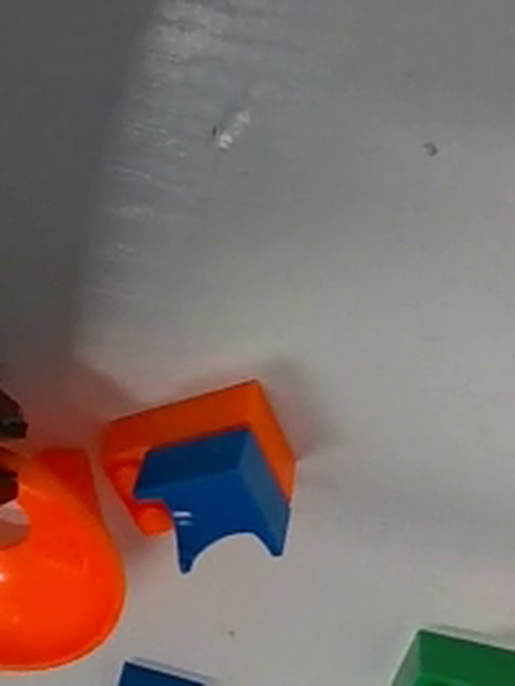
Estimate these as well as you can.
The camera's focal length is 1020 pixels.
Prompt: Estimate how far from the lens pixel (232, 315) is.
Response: 13.9 cm.

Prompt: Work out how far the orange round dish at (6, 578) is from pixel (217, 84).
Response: 7.7 cm.

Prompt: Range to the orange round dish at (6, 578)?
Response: 14.9 cm.

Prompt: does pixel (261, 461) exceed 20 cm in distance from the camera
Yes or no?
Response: No.

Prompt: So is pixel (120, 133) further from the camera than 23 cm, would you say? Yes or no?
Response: No.

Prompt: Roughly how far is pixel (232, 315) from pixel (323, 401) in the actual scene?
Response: 1.8 cm.

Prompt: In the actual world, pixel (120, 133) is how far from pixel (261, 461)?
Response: 4.7 cm.

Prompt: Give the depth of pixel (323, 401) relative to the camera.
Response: 14.5 cm.

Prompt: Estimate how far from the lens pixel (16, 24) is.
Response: 12.0 cm.

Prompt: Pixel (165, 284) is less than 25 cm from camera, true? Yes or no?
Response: Yes.

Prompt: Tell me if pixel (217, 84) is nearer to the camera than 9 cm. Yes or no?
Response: No.

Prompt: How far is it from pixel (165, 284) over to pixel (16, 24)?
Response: 3.7 cm.

